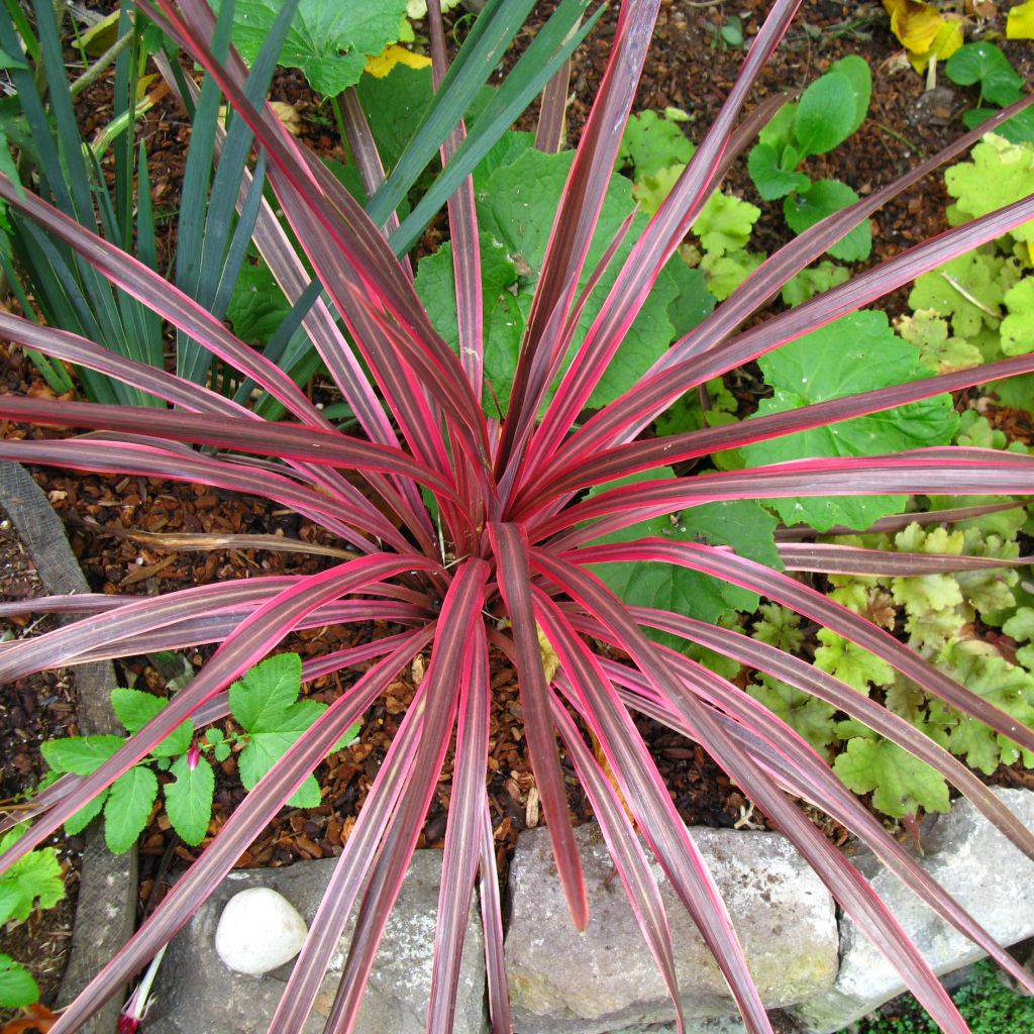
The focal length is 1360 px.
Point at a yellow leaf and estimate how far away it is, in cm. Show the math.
Pixel: (394, 59)
Endpoints: (367, 66), (429, 58)
Size in pixels = √((429 − 367)² + (66 − 58)²) = 63 px
True size ≈ 6.4 cm
Depth = focal length × true size / size in pixels = 1360 × 6.4 / 63 = 138.2 cm
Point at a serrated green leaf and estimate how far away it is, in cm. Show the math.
Pixel: (841, 377)
Endpoints: (824, 529), (865, 310)
Size in pixels = √((865 − 824)² + (529 − 310)²) = 223 px
True size ≈ 20.5 cm
Depth = focal length × true size / size in pixels = 1360 × 20.5 / 223 = 125.0 cm
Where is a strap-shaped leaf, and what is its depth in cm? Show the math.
Pixel: (537, 713)
Endpoints: (504, 526), (578, 927)
Size in pixels = √((578 − 504)² + (927 − 526)²) = 408 px
True size ≈ 25.2 cm
Depth = focal length × true size / size in pixels = 1360 × 25.2 / 408 = 84.0 cm
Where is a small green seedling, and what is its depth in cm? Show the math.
Pixel: (188, 752)
Endpoints: (68, 824), (325, 706)
Size in pixels = √((325 − 68)² + (824 − 706)²) = 283 px
True size ≈ 21.0 cm
Depth = focal length × true size / size in pixels = 1360 × 21.0 / 283 = 100.9 cm
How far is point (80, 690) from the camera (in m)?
1.132
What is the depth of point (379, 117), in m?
1.249
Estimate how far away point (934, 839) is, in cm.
131.8
